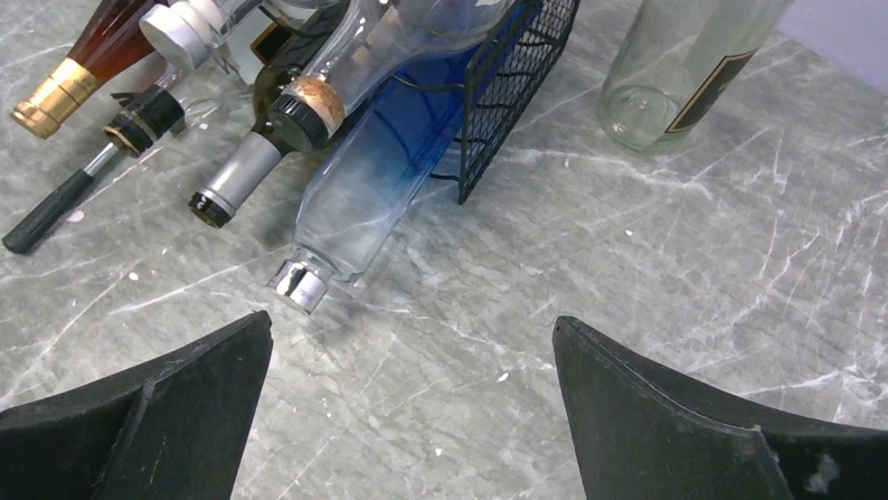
Switching this landscape shot to portrait by rotating it 90 degrees to the right, is the black handle above or below the bottle at (693, 39)?
above
Which has fewer pixel columns between it and the image's right edge: the bottle at (693, 39) or the black handle?
the bottle
After turning the picture upside down, would the black handle end up nearer the bottom edge than the bottle at (693, 39)?
no
